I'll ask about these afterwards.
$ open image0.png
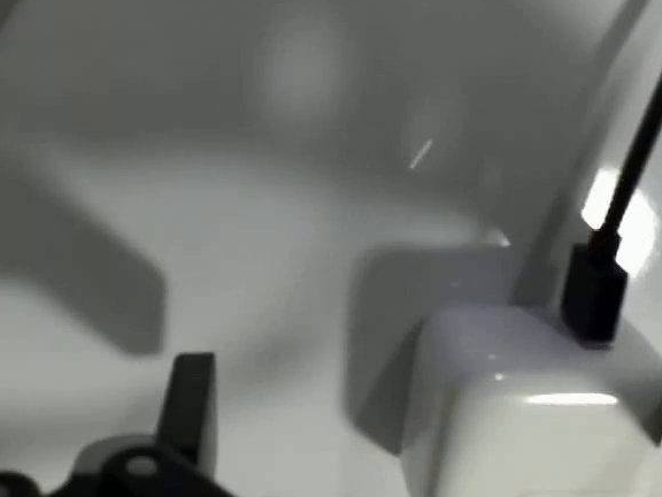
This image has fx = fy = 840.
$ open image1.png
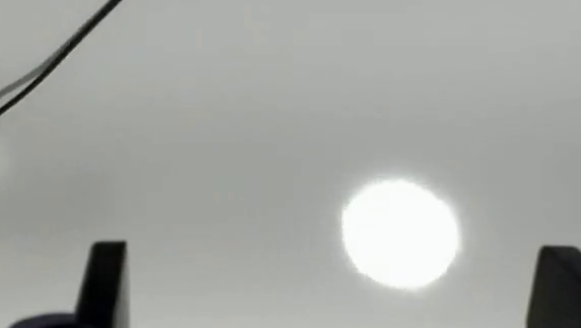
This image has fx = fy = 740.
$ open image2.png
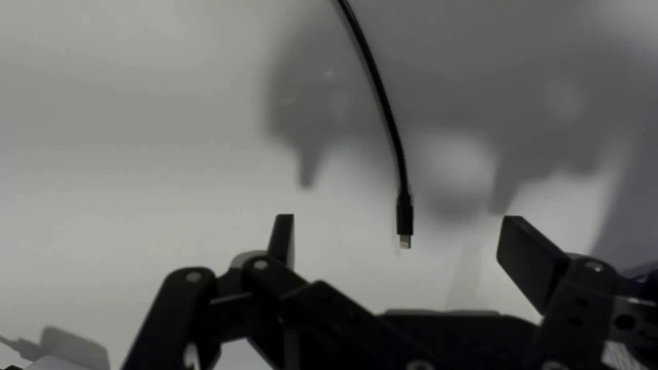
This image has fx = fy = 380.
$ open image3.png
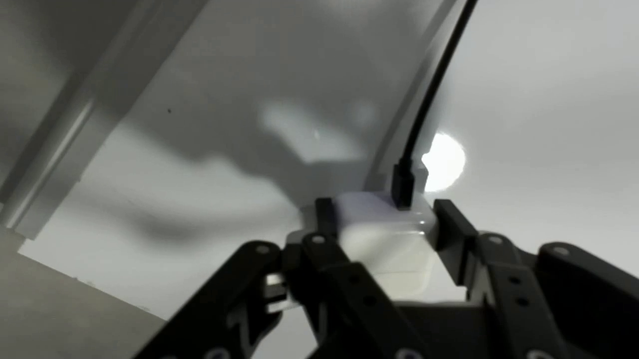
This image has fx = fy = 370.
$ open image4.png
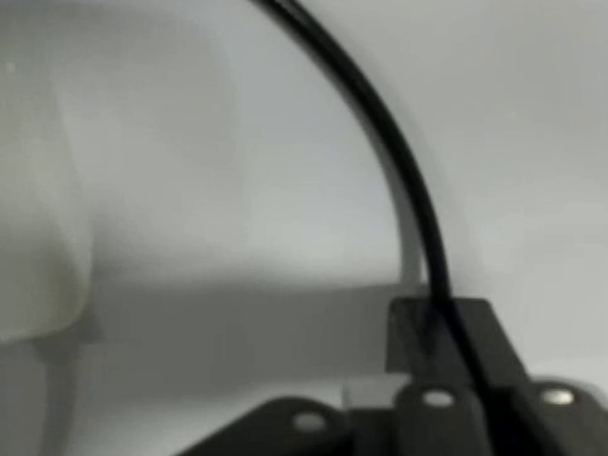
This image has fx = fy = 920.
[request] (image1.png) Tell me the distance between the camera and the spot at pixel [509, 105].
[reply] About 16.2 in from the camera.
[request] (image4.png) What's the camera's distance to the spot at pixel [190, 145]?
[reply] Estimated at 6.3 in.
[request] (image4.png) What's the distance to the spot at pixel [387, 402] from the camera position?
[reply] Maybe 5.4 in.
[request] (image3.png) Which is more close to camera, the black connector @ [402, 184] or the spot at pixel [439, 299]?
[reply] That's the black connector @ [402, 184].
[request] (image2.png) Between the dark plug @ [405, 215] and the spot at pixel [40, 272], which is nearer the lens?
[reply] The dark plug @ [405, 215], I think.
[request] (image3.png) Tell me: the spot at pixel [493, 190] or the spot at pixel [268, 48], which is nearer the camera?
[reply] The spot at pixel [268, 48] is nearer.
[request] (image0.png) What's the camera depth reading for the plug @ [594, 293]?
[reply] Around 6.6 in.
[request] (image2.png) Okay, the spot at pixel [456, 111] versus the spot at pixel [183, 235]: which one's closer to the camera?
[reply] The spot at pixel [456, 111], it seems.
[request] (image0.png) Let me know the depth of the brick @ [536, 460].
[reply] Roughly 6.5 in from the viewpoint.
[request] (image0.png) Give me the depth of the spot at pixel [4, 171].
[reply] It's about 6.2 in away.
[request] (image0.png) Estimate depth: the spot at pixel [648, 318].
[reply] Maybe 7.4 in.
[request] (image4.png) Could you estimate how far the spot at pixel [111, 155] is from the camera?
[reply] The spot at pixel [111, 155] sits about 6.2 in away.
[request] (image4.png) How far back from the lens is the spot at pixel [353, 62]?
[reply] Roughly 6.1 in from the viewpoint.
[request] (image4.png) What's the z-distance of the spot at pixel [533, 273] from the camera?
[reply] The depth is 7.3 in.
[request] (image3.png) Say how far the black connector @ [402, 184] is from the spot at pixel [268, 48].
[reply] My estimate is 3.0 in.
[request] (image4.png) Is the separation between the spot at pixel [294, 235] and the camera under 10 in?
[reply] Yes
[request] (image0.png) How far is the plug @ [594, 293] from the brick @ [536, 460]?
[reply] Roughly 1.4 in.
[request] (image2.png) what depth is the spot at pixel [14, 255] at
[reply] 9.0 in.
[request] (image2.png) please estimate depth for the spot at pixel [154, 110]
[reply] That's 7.9 in.
